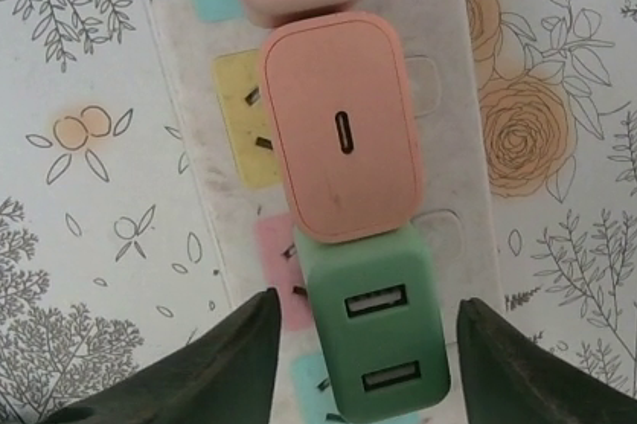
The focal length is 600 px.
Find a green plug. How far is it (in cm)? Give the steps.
Pixel: (375, 343)
Endpoints: (318, 331), (438, 303)
Apparent size = √((438 − 318)² + (331 − 303)²) = 123 px
Physical size ≈ 2.5 cm
Depth = focal length × physical size ÷ apparent size = 600 × 2.5 ÷ 123 = 12.2 cm
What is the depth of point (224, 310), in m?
0.196
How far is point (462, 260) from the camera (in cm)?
17.2
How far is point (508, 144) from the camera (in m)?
0.196
